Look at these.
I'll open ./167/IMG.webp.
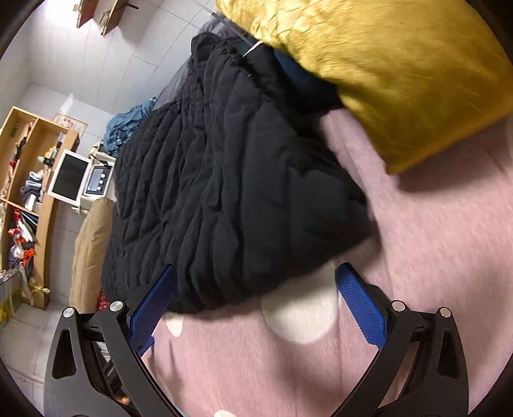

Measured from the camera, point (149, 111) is 62.3 inches away.
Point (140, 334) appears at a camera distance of 2.4 inches.
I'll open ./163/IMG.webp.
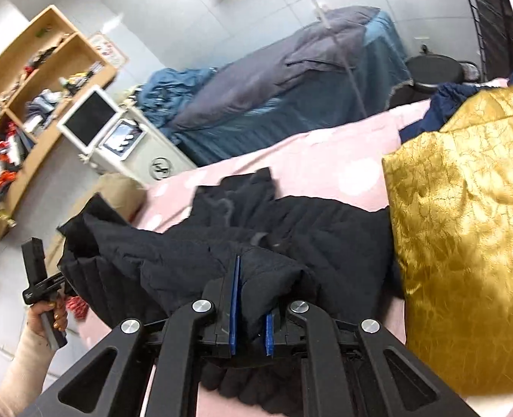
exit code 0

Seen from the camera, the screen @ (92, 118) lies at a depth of 44.8 inches.
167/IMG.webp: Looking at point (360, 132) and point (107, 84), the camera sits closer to point (360, 132).
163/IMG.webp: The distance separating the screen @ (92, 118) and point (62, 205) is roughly 29.2 inches.
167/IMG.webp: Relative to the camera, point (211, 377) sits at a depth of 5.7 inches.
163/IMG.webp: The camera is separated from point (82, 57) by 44.2 inches.
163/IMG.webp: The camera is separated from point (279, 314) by 3.4 inches.
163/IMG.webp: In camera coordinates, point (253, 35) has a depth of 55.4 inches.
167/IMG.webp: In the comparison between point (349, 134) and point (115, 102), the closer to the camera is point (349, 134).
